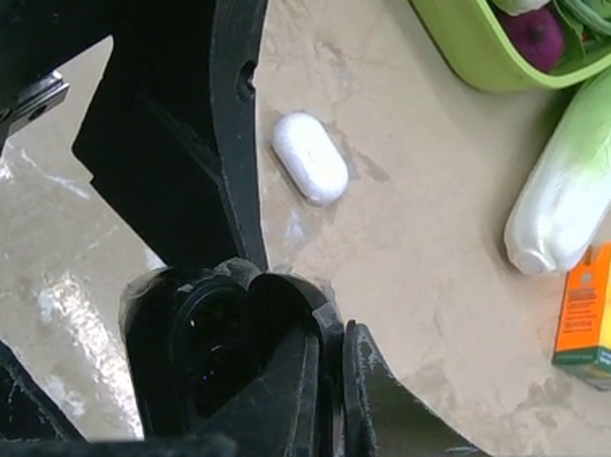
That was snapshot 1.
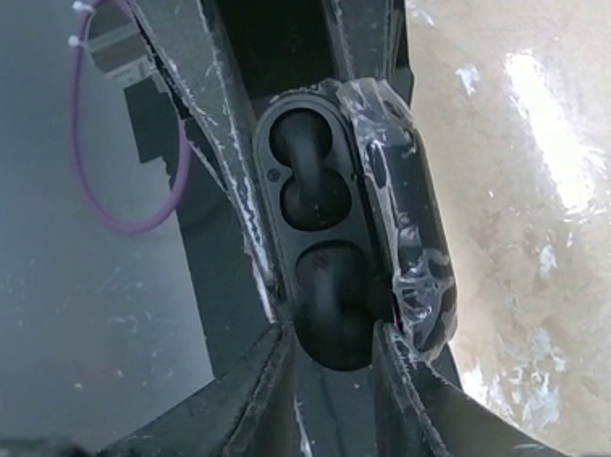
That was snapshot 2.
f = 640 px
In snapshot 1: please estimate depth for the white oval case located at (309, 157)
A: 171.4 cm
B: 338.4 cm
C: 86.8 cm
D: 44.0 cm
D
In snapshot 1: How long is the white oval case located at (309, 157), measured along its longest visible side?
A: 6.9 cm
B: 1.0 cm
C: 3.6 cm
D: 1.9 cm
A
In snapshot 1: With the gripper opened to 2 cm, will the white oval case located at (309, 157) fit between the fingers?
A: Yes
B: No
B
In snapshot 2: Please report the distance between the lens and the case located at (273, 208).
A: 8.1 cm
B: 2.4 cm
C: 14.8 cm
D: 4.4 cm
C
